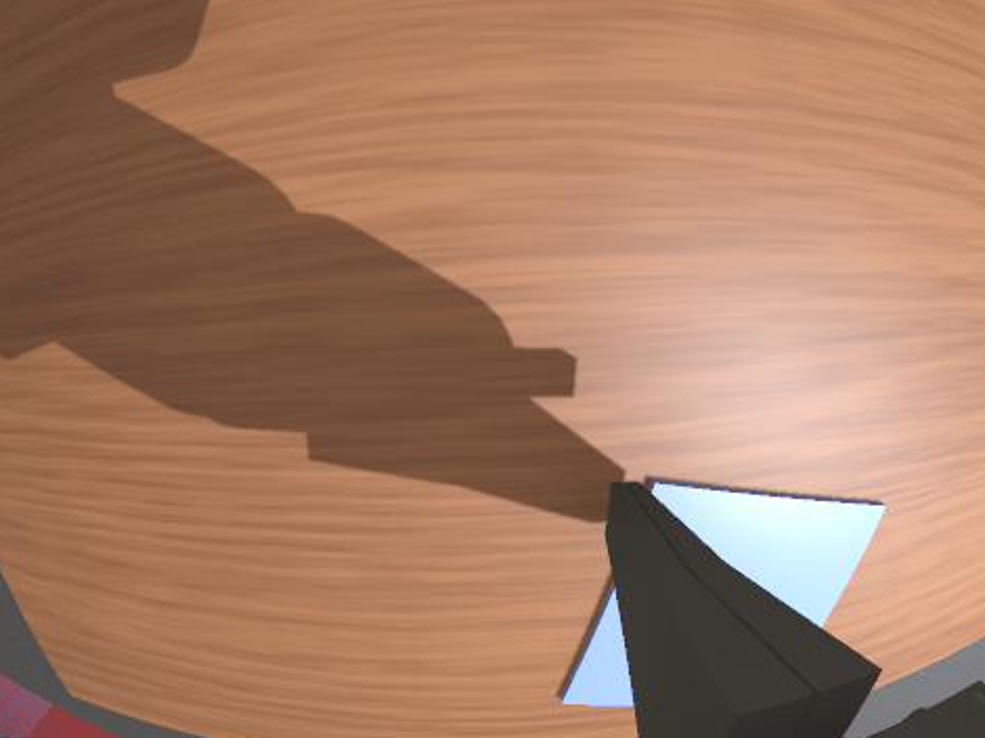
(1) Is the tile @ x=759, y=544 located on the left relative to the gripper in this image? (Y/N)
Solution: N
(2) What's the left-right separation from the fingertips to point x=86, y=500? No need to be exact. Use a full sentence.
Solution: The left-right offset of point x=86, y=500 with respect to the end effector is 16 cm to the left.
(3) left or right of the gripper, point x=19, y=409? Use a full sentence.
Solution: Horizontally, point x=19, y=409 is offset from the gripper to the left.
